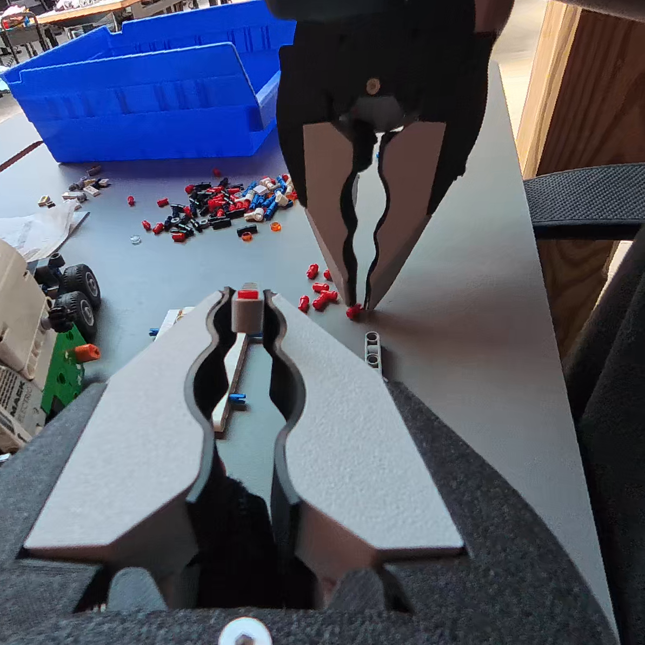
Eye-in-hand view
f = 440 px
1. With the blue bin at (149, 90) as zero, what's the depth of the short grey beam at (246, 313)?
Estimated -29.8 centimetres.
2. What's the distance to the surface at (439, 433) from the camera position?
It's about 8.8 centimetres away.
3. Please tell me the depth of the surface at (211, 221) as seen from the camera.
Roughly 35.3 centimetres.
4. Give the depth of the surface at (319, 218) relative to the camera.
That's 23.5 centimetres.
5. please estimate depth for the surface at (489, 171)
37.8 centimetres from the camera.
